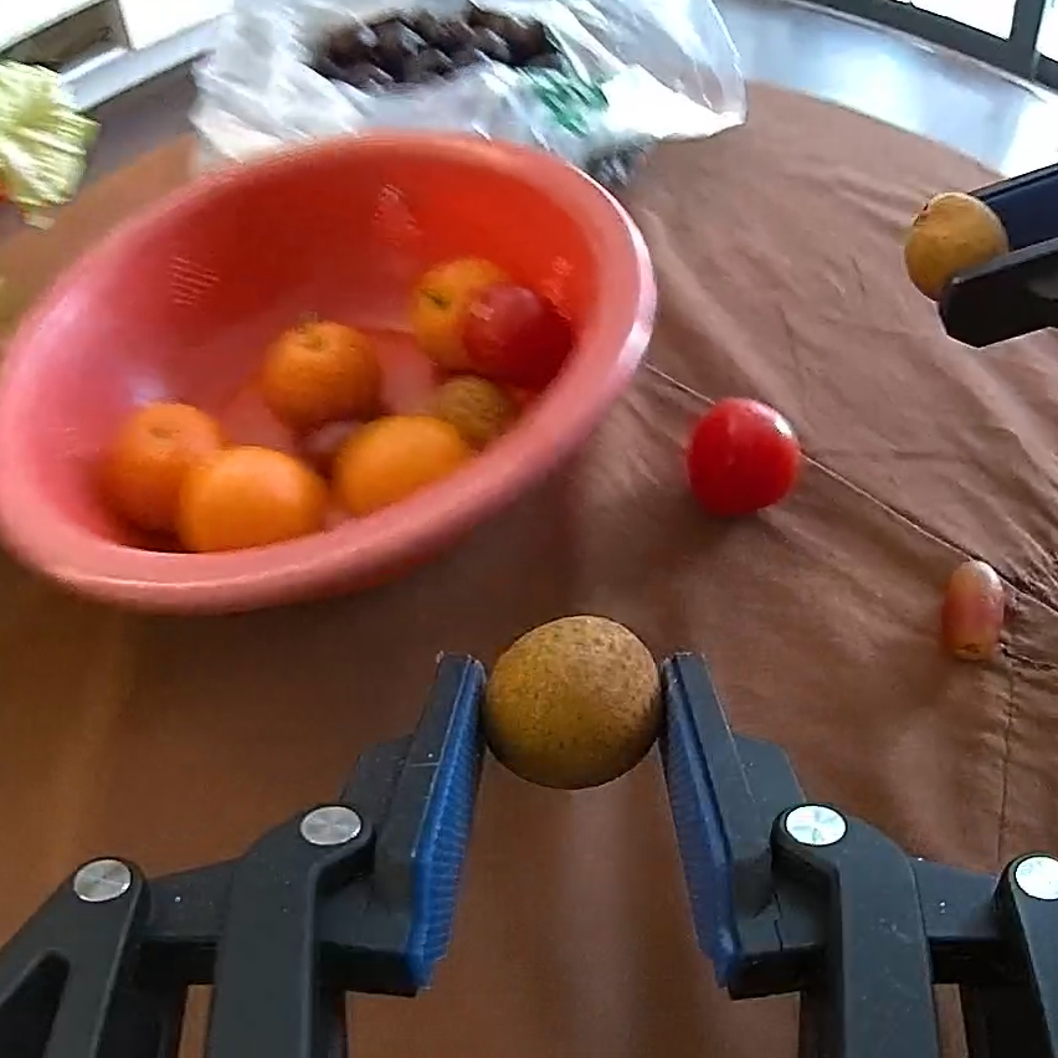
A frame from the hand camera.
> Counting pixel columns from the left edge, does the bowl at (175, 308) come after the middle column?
no
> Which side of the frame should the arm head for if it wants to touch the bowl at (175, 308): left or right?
left
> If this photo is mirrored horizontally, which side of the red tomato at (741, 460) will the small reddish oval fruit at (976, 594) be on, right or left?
left
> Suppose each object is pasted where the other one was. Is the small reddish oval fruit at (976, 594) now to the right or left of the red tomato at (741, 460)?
left
